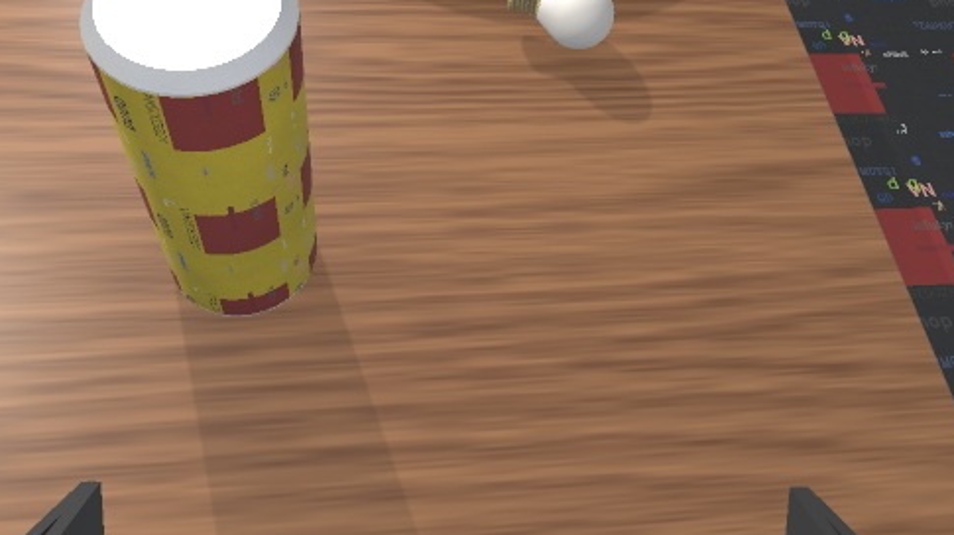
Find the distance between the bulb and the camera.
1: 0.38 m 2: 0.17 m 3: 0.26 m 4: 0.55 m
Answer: 1
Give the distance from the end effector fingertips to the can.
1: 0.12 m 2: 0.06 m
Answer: 1
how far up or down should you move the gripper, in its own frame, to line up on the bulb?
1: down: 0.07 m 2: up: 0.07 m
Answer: 2
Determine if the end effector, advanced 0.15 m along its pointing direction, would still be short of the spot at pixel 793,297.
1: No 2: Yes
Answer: 2
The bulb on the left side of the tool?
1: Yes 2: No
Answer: 2
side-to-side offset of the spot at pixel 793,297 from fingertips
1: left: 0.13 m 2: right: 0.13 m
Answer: 2
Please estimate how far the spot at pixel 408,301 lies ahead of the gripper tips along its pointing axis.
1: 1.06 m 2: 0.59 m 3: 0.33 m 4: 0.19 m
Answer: 4
